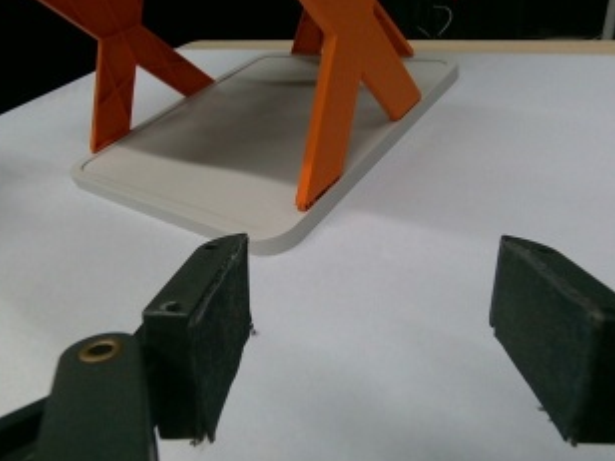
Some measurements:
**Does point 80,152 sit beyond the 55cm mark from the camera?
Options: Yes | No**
No

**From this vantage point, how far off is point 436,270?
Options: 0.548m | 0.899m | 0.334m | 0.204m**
0.204m

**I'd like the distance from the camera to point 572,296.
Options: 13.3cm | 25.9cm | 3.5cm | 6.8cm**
6.8cm

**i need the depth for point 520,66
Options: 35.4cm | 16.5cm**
35.4cm

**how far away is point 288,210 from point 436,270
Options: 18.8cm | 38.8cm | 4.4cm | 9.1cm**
9.1cm

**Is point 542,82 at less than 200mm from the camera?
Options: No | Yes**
No

